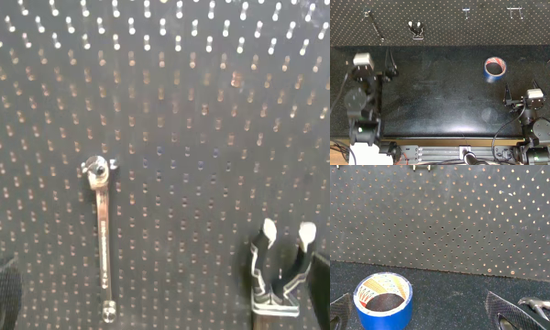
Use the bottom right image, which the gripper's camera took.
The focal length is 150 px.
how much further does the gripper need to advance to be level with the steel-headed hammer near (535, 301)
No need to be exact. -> 5 inches
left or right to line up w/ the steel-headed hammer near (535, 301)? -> right
